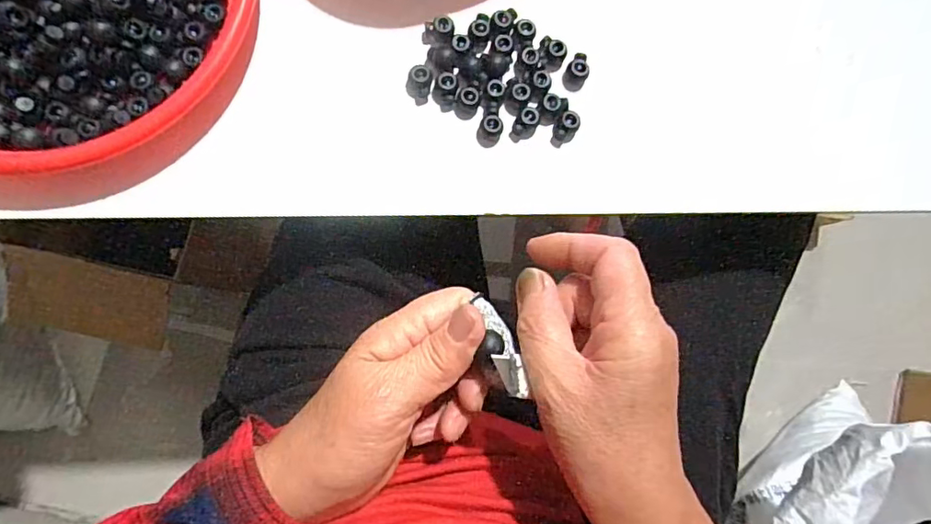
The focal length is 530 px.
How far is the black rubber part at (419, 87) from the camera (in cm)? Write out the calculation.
Endpoints: (425, 64), (416, 104)
True size ≈ 2.6 cm
Size in the image = √((425 − 416)² + (104 − 64)²) = 41 px
Depth = focal length × true size ÷ size in the image = 530 × 2.6 ÷ 41 = 33.6 cm
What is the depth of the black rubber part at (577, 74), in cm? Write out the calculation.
Endpoints: (585, 55), (566, 89)
True size ≈ 2.6 cm
Size in the image = √((585 − 566)² + (89 − 55)²) = 39 px
Depth = focal length × true size ÷ size in the image = 530 × 2.6 ÷ 39 = 35.3 cm
